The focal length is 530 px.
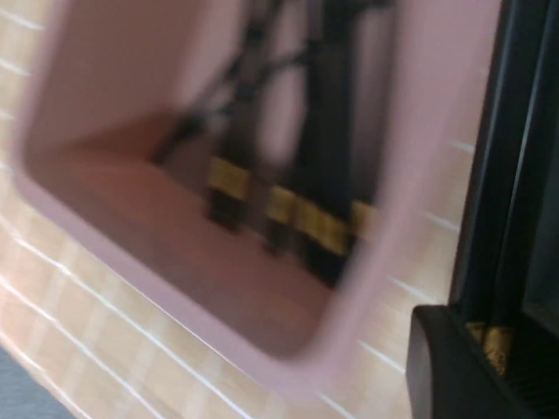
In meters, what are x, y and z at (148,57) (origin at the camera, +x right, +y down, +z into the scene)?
(-0.086, -0.099, 0.345)

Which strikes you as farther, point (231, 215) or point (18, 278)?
point (18, 278)

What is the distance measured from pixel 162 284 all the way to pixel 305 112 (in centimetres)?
14.1

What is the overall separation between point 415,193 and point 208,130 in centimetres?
19.0

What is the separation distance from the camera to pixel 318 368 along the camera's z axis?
220 mm

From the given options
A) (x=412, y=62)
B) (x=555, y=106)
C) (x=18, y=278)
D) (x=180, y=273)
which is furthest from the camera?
(x=18, y=278)

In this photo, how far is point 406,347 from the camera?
291mm

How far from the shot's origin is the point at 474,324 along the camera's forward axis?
0.351 ft

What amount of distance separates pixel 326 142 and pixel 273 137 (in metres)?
0.036

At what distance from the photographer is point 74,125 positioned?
33.0 centimetres

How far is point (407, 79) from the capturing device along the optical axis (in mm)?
308

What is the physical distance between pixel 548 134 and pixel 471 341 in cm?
4.1

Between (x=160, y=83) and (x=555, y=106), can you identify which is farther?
(x=160, y=83)

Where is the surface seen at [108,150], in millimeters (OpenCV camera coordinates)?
(-114, -39, 350)

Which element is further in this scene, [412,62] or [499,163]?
[412,62]

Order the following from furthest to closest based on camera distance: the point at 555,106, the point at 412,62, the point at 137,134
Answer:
the point at 137,134 → the point at 412,62 → the point at 555,106

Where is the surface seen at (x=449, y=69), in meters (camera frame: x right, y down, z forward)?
(0.096, -0.079, 0.302)

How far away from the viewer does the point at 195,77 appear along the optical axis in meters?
0.371

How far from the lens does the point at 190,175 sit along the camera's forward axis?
1.199 ft

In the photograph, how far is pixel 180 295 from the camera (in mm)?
258

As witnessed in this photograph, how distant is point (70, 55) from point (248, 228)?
14.9cm

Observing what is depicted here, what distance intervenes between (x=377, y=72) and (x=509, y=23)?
22.6cm

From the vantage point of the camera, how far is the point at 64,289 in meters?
0.412
